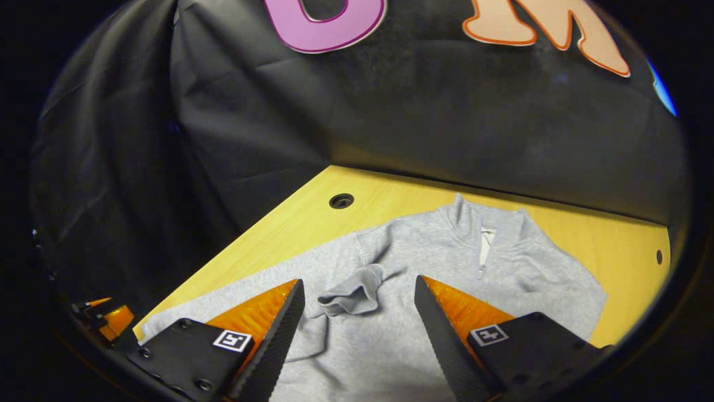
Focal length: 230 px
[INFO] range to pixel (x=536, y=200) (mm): 353
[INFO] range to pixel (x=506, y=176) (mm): 363
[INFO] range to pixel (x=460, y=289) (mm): 250
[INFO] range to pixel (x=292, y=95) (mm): 441
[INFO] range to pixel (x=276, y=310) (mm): 102
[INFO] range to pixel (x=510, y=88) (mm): 258
